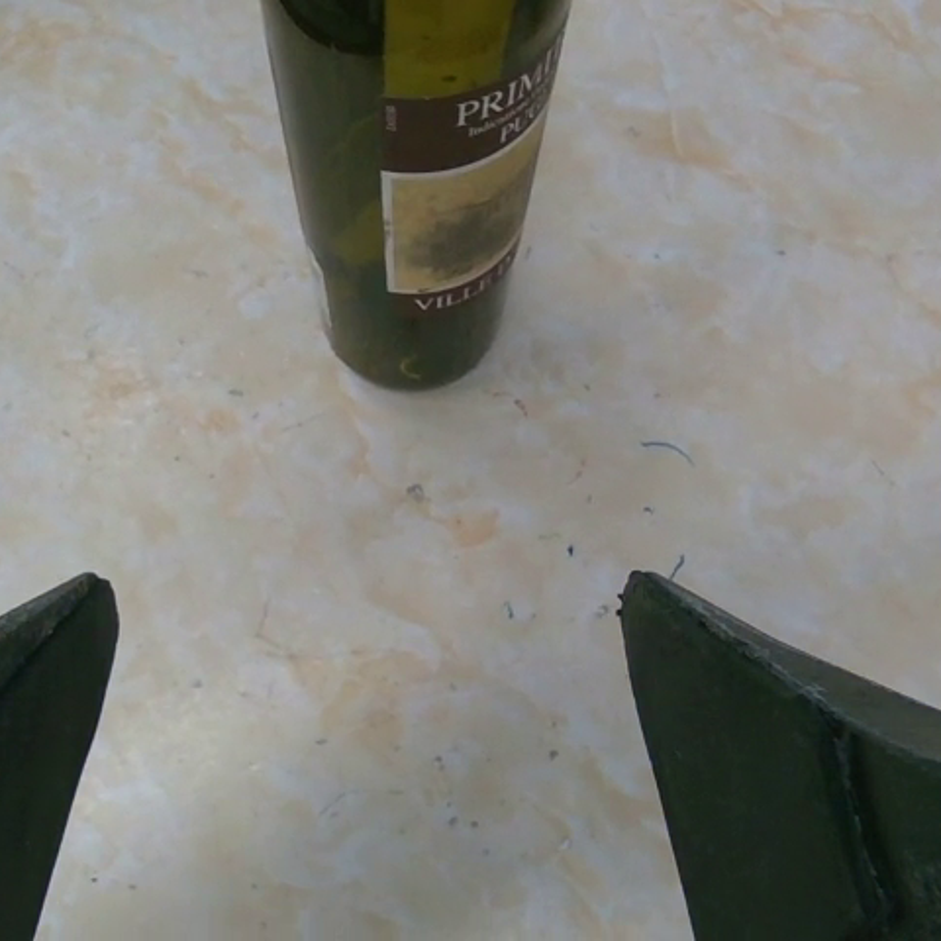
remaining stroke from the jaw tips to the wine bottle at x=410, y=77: 0.107 m
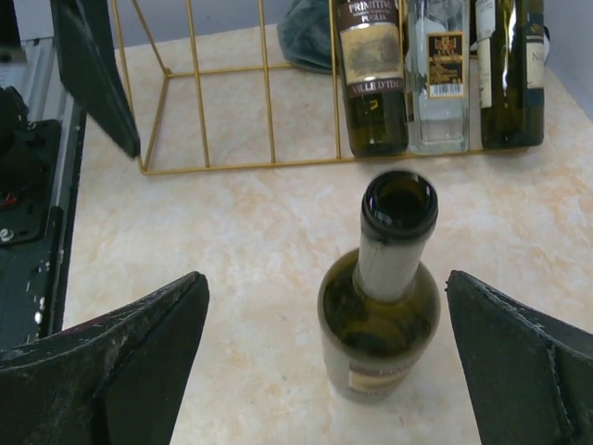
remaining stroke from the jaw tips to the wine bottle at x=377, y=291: 0.020 m
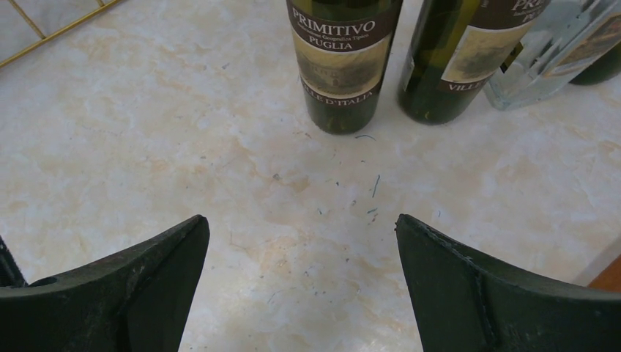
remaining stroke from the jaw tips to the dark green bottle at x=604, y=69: 0.197 m
